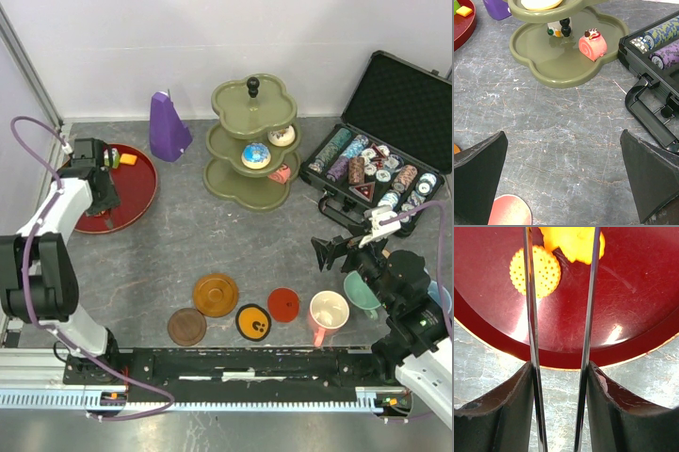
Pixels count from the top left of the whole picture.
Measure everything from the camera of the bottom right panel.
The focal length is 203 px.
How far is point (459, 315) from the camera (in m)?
0.198
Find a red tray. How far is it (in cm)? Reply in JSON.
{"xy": [661, 334], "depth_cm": 20.2}
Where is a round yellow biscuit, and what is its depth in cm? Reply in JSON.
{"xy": [541, 271], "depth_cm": 18.6}
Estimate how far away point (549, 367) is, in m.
0.207
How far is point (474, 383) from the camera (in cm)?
24.8
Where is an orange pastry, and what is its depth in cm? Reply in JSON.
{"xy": [573, 241], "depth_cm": 17.6}
